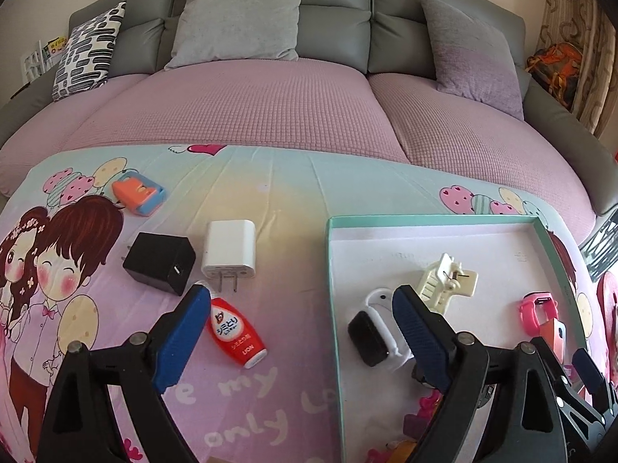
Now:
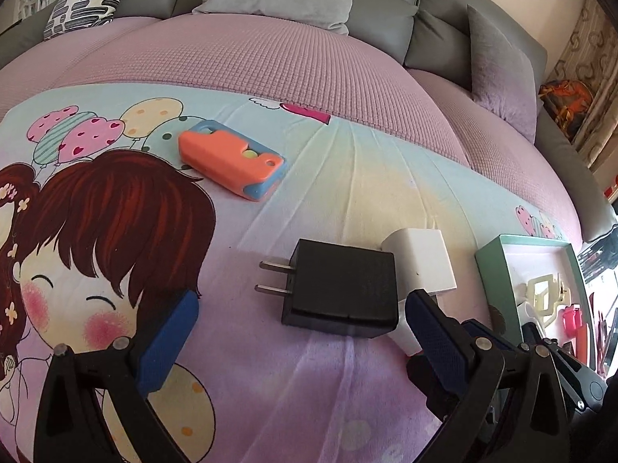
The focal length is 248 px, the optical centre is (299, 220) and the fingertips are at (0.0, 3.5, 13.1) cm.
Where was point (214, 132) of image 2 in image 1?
[129, 179]
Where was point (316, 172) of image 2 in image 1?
[185, 193]
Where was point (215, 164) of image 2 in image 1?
[125, 198]
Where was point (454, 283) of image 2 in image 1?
[247, 261]
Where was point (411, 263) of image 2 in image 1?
[205, 245]
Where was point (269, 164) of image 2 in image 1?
[147, 194]
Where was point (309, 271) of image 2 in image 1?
[135, 248]
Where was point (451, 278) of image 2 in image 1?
[244, 257]
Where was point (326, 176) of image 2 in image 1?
[190, 195]
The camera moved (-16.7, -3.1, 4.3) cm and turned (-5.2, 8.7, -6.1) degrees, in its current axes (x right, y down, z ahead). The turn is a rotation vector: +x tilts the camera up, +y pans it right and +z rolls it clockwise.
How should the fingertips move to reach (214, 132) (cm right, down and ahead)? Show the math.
Same point in image 1: (129, 179)
Lens distortion: too large to triangulate
Depth ≈ 15.3 cm
Right of the camera ≈ -5.7 cm
Down from the camera ≈ -6.0 cm
Offset = (right, down, depth) - fingertips = (-5.7, -6.0, 15.3) - (0.0, 3.5, 13.1) = (-5.7, -9.5, 2.2) cm
Between the fingers? no
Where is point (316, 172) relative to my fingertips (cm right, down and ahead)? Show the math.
Same point in image 1: (185, 193)
Lens distortion: too large to triangulate
Depth ≈ 17.9 cm
Right of the camera ≈ 1.3 cm
Down from the camera ≈ -3.6 cm
Offset = (right, down, depth) - fingertips = (1.3, -3.6, 17.9) - (0.0, 3.5, 13.1) = (1.3, -7.1, 4.8) cm
Between the fingers? no
